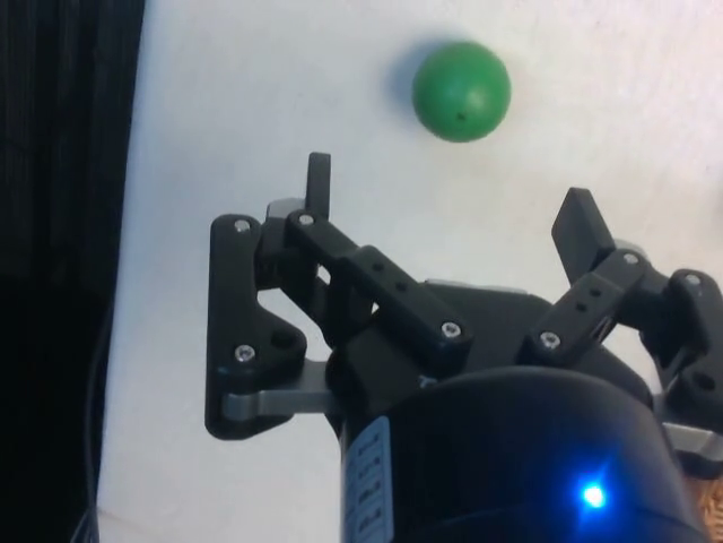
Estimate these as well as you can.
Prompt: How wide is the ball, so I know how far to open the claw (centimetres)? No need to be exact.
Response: 4 cm

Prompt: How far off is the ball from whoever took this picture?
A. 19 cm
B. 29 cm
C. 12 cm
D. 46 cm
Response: B

